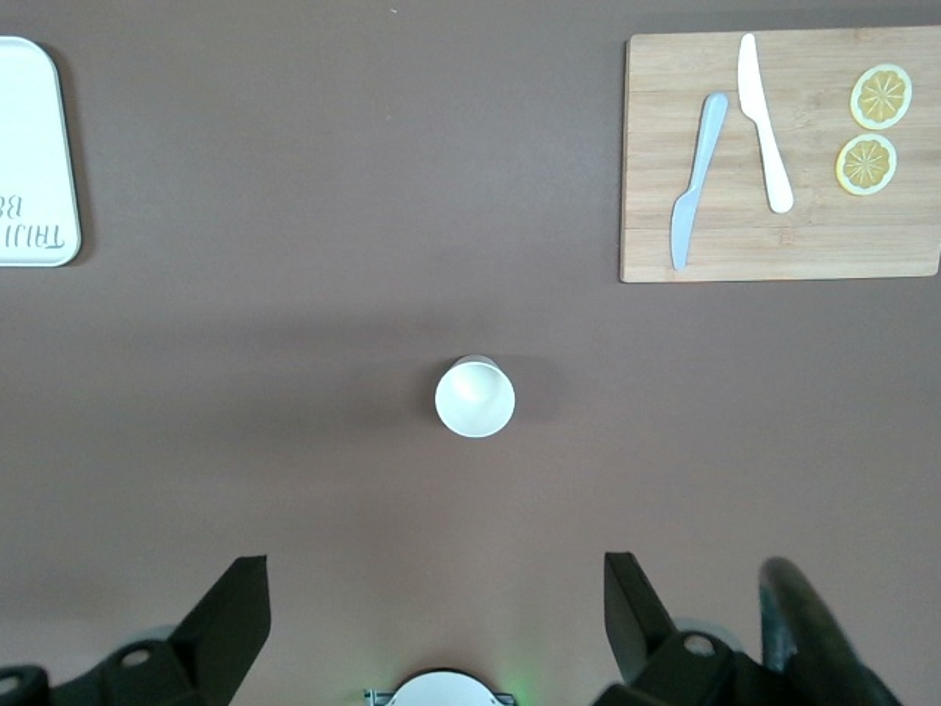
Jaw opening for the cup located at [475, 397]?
About 8 cm.

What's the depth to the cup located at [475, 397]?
About 57 cm.

